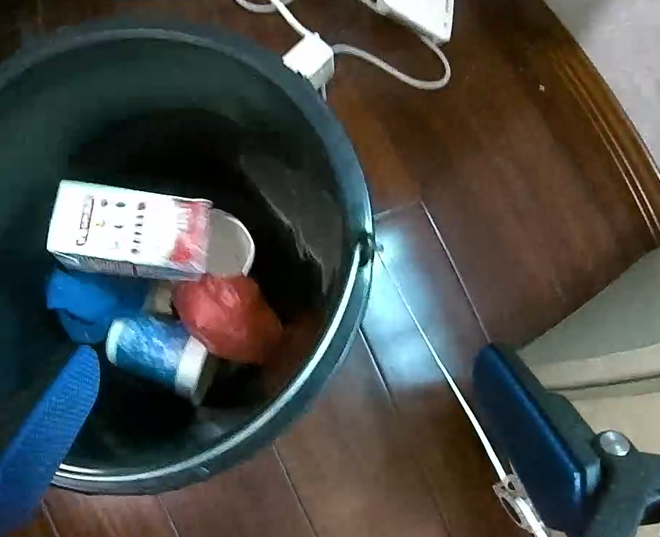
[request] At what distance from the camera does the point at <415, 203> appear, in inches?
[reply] 19.3 in
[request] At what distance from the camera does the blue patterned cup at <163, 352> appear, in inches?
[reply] 13.2 in
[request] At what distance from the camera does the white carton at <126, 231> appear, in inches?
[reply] 12.2 in
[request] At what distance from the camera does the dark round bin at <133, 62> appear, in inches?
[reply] 9.0 in
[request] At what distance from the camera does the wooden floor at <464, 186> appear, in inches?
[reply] 20.0 in
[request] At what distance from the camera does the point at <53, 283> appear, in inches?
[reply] 11.9 in
